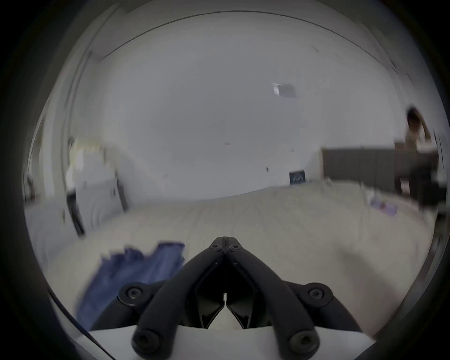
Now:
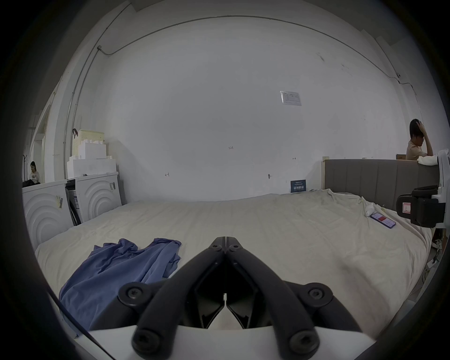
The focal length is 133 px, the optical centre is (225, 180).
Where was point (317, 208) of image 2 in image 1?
[317, 199]
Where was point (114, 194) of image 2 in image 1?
[115, 200]
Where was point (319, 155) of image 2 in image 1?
[316, 146]
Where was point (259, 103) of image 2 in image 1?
[252, 97]
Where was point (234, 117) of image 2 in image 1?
[227, 113]
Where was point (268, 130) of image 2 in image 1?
[262, 124]
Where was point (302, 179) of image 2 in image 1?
[300, 170]
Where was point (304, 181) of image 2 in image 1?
[302, 172]
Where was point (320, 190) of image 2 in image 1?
[320, 180]
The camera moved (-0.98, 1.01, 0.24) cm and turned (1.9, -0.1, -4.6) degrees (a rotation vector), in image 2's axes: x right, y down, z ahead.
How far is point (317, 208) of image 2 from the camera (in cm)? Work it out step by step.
Match in image 1: (317, 199)
Lens distortion: too large to triangulate
Depth ≈ 67.3 cm
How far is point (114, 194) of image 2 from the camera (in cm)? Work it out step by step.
Match in image 1: (115, 200)
Lens distortion: too large to triangulate
Depth ≈ 106.5 cm
